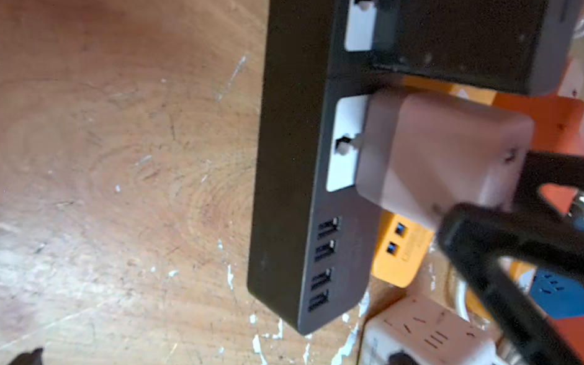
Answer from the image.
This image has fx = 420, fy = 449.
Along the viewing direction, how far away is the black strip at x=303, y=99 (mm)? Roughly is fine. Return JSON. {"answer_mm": 147}
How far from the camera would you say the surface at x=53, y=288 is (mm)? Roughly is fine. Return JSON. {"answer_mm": 125}
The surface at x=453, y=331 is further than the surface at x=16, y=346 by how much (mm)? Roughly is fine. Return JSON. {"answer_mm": 167}
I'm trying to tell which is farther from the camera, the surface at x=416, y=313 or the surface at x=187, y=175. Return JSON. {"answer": "surface at x=416, y=313"}
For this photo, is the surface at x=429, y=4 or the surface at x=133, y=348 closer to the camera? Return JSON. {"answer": "surface at x=429, y=4"}
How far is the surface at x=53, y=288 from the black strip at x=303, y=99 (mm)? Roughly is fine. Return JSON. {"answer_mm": 102}
